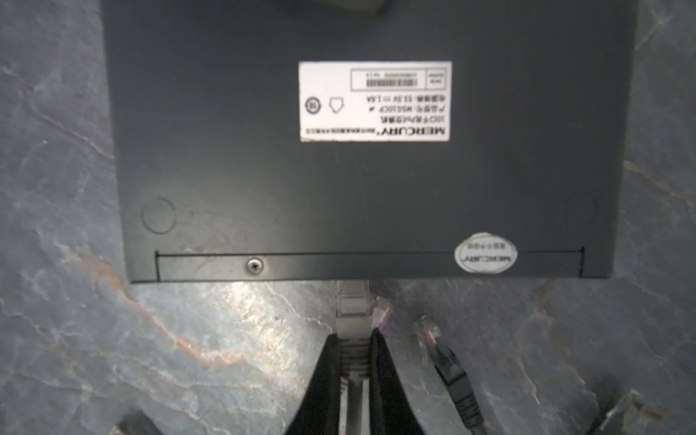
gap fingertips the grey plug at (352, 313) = 1.7 cm
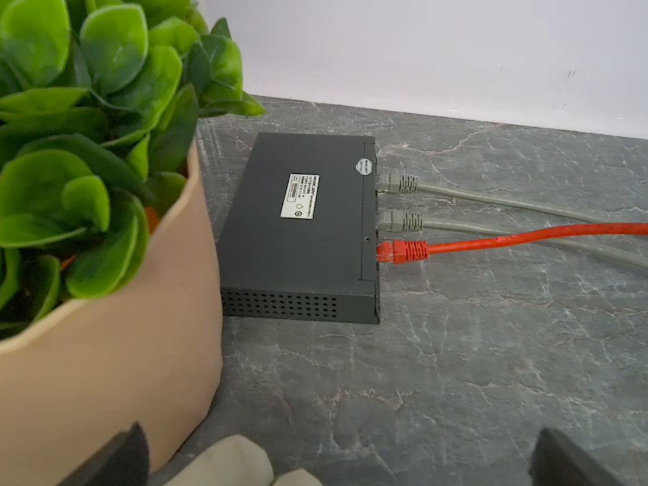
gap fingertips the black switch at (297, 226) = 17.5 cm
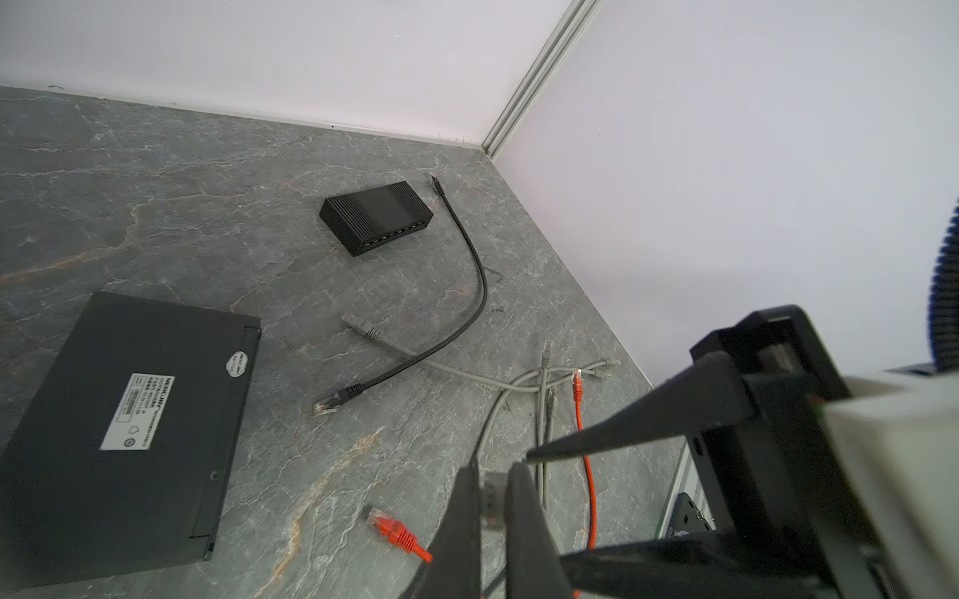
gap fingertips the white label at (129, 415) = 25.5 cm
